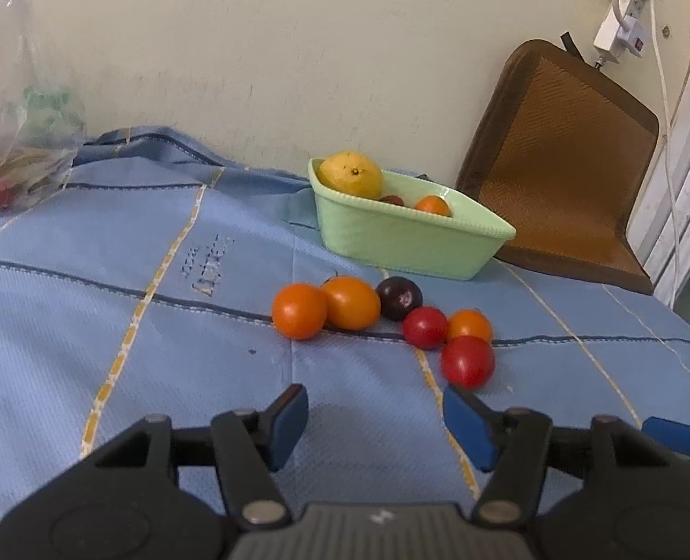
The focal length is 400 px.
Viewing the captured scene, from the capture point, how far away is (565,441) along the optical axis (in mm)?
84

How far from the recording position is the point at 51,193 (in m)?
0.287

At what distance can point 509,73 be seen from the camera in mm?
403

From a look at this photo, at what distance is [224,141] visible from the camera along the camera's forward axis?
0.415 m

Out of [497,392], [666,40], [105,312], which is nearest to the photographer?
[105,312]

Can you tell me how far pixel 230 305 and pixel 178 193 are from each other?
165mm

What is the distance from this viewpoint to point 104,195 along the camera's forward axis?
1.003 ft

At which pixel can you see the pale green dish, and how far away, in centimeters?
[404,239], 29.1 centimeters

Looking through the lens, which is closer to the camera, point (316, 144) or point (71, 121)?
point (71, 121)

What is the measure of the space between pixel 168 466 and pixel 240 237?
0.236 metres

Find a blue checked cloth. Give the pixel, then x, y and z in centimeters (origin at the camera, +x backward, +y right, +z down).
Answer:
(103, 317), at (-18.0, -12.6, 1.8)

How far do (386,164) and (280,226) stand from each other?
0.209m

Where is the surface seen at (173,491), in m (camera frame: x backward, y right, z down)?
(-0.061, -0.032, 0.038)

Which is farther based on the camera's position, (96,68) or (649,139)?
(649,139)

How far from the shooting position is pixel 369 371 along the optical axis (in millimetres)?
199

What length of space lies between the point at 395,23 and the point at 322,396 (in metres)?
0.398

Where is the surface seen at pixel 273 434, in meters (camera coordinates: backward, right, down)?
(-0.102, -0.020, 0.042)

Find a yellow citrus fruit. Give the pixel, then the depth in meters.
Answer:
[350,173], 0.363 meters

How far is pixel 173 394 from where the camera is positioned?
0.154 m

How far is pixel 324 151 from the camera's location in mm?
448
